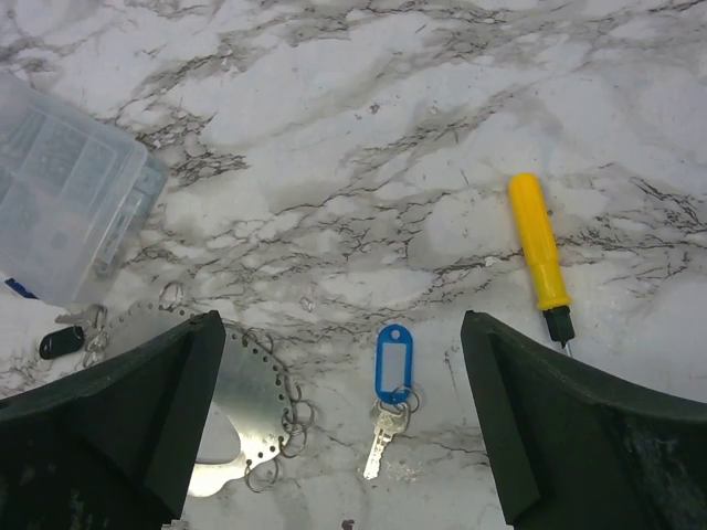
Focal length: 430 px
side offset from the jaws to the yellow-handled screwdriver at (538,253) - 10.9 cm right
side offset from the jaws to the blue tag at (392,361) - 2.8 cm right
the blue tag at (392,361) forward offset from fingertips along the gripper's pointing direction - 4.9 cm
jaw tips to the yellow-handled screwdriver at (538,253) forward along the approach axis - 8.2 cm
